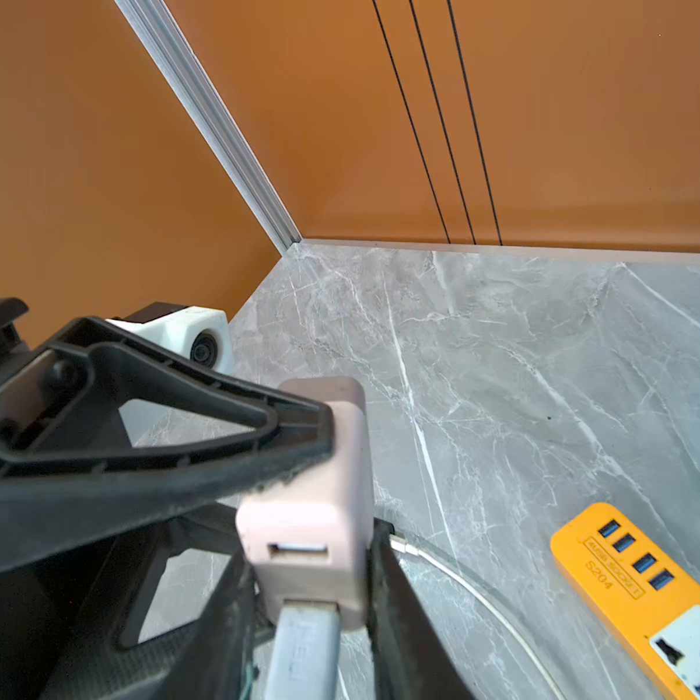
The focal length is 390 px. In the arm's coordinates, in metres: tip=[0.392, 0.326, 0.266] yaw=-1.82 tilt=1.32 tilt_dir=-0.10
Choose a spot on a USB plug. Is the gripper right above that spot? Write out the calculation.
USB plug: at (303, 648)
Spot straight below the gripper: (316, 565)
Gap right in the picture ≈ 0.001 m
Gap up in the picture ≈ -0.017 m
Picture right, in the arm's axes = (cos(yaw), sin(yaw)) = (cos(-1.82), sin(-1.82)) = (-0.247, -0.969)
Picture up, in the arm's axes = (-sin(yaw), cos(yaw)) = (0.969, -0.247)
Move = gap right × picture right + gap up × picture up = 0.001 × (-0.247, -0.969) + (-0.017) × (0.969, -0.247) = (-0.017, 0.003) m
New position = tip + move = (0.392, 0.326) + (-0.017, 0.003) = (0.375, 0.329) m
Length of the move = √((-0.017)² + 0.003²) = 0.017 m
Lined up (within 0.02 m)? 0.017 < 0.02, so yes
